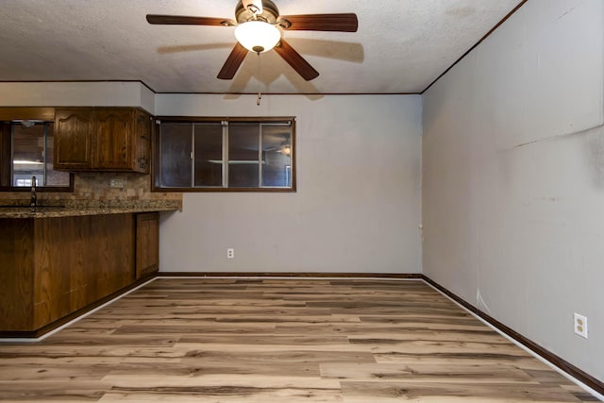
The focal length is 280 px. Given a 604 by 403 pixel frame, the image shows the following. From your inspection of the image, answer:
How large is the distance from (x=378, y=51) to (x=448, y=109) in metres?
1.01

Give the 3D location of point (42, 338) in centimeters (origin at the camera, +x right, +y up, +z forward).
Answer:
(-191, -101, 206)

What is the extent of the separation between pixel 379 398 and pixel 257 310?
4.58ft

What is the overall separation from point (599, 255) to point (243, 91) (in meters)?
3.55

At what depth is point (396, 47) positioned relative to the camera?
256 centimetres

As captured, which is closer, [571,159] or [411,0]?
[571,159]

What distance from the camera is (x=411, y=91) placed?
3.56m

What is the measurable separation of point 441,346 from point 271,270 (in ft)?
7.14

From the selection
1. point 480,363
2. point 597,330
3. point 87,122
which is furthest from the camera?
point 87,122

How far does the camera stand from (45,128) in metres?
3.57

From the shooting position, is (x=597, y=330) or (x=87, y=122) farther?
(x=87, y=122)

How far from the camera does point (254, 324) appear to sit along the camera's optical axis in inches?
91.1

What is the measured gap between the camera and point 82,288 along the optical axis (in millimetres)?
2443

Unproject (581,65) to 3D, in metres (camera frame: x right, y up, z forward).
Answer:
(1.56, 0.76, 1.56)

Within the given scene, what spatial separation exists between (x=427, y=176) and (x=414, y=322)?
185 cm

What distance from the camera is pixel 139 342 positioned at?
79.4 inches

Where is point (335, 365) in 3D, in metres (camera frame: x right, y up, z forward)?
(0.21, -1.03, 1.75)

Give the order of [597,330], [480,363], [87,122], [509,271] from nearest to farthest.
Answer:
1. [597,330]
2. [480,363]
3. [509,271]
4. [87,122]

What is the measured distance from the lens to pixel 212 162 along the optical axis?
3670 millimetres

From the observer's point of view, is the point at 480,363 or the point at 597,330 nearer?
the point at 597,330

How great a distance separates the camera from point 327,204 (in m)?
3.65

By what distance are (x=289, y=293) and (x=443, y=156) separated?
2280 mm

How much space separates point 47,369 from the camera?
1.70 meters
